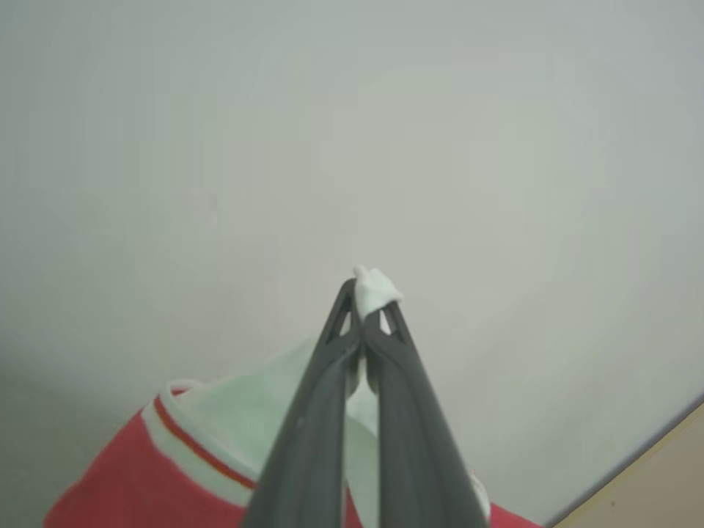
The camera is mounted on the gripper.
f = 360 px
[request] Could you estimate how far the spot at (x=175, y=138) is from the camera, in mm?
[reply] 447 millimetres
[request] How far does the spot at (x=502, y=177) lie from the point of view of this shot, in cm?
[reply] 56.1 centimetres
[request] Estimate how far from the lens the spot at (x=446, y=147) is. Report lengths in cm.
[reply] 52.5 centimetres
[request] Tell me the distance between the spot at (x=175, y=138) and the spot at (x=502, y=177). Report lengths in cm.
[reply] 47.0 centimetres
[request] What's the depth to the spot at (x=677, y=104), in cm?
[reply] 60.3 centimetres
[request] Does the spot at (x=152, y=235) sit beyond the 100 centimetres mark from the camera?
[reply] no
